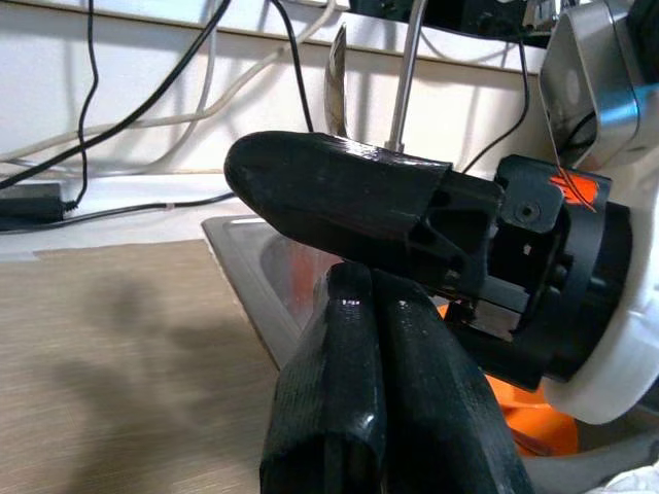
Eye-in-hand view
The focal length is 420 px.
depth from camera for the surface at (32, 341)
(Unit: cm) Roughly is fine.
That's 25 centimeters.

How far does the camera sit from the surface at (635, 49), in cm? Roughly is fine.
The depth is 11 centimeters.

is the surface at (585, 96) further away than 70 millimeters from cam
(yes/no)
yes

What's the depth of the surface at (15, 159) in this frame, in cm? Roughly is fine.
Depth: 41 centimeters.

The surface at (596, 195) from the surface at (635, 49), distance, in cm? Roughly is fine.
Just about 5 centimeters.

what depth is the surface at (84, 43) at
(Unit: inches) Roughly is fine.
Depth: 16 inches.

